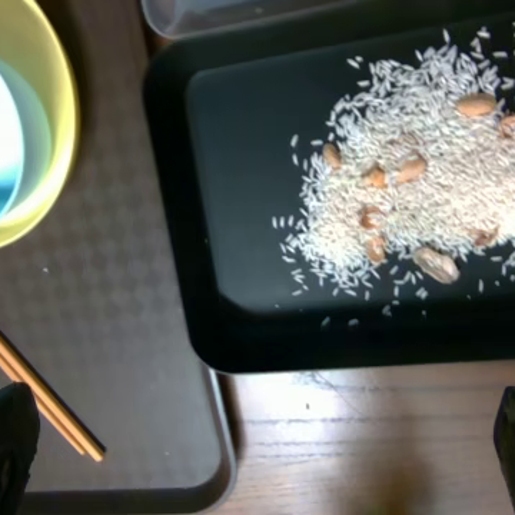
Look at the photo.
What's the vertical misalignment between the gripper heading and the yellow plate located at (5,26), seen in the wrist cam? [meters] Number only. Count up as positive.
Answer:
+0.082
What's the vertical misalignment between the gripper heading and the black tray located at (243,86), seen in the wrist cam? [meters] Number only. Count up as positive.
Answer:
+0.048
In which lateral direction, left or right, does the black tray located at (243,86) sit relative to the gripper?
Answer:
left
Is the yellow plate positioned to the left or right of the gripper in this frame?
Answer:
left
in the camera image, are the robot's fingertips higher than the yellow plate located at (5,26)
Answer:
no
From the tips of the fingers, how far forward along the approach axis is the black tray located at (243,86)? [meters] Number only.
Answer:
0.215
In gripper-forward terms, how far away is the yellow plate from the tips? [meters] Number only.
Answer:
0.244
